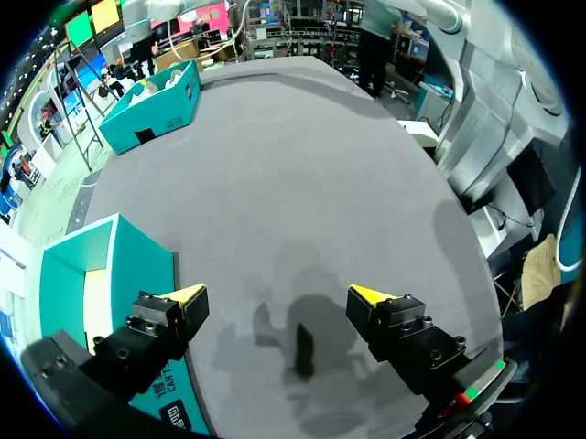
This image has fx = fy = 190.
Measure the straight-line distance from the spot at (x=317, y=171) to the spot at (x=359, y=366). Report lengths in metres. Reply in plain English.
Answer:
distance from the spot at (x=317, y=171) to the spot at (x=359, y=366) is roughly 0.344m
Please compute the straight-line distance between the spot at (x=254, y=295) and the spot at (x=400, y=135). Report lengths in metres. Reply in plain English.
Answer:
The spot at (x=400, y=135) lies at a distance from the spot at (x=254, y=295) of about 0.520m.
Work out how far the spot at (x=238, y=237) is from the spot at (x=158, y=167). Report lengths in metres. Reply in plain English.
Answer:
The real-world distance between the spot at (x=238, y=237) and the spot at (x=158, y=167) is approximately 0.299m.
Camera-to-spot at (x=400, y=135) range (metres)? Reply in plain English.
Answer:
The spot at (x=400, y=135) lies at roughly 0.428m from the camera.
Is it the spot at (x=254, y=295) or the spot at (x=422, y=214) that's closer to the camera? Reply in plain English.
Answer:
The nearer to the camera, of the spot at (x=254, y=295) and the spot at (x=422, y=214), is the spot at (x=254, y=295).
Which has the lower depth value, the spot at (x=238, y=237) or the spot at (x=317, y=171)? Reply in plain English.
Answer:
When the spot at (x=238, y=237) and the spot at (x=317, y=171) are compared by distance to the camera, the closer is the spot at (x=238, y=237).
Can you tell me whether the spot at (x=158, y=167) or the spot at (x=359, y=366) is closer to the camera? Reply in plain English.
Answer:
In this photo, of the spot at (x=158, y=167) and the spot at (x=359, y=366), the one closer to the camera is the spot at (x=359, y=366).
